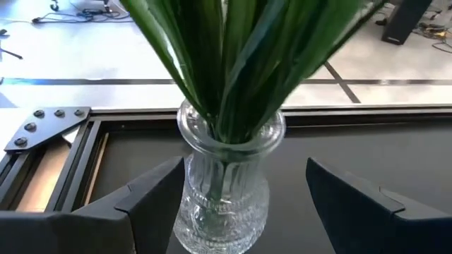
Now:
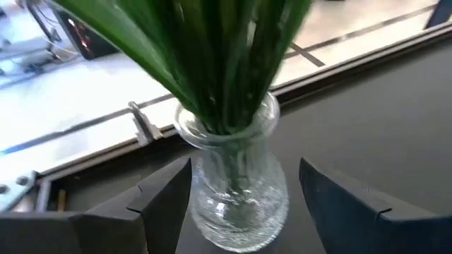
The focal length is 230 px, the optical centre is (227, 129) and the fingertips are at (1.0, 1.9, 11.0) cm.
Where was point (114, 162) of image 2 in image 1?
[156, 123]
